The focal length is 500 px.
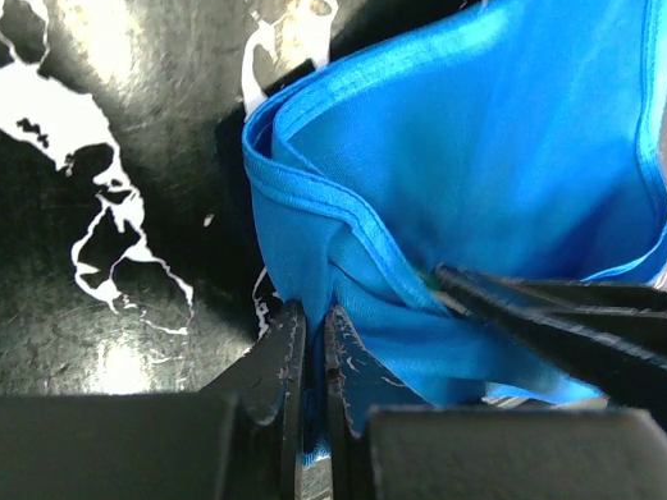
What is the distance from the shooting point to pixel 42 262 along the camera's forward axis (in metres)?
0.106

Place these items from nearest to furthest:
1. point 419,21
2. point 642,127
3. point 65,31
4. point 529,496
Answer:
point 529,496
point 65,31
point 419,21
point 642,127

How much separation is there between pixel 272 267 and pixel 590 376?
0.091m

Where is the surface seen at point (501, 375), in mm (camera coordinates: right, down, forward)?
(59, 44, 177)

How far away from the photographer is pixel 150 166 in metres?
0.110

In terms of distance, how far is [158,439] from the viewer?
0.035 meters

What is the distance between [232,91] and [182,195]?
0.027 metres

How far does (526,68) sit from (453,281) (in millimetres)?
76

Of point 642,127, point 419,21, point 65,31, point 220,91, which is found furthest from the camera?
point 642,127

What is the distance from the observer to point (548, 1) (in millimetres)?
156

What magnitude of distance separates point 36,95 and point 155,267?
47 millimetres

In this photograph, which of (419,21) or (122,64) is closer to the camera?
(122,64)

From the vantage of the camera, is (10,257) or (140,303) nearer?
(10,257)

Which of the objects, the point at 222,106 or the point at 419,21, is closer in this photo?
the point at 222,106

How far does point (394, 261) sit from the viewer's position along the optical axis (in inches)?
5.73

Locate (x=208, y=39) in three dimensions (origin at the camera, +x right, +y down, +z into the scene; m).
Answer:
(-0.026, -0.044, 0.104)

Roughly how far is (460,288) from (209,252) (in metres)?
0.087

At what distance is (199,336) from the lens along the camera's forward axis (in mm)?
141

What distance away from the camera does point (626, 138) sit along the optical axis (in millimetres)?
216

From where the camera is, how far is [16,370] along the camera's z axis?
0.371ft

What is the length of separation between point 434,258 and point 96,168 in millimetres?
119

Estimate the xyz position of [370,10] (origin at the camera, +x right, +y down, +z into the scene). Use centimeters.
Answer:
(0.9, -6.0, 12.4)

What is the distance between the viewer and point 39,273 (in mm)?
106
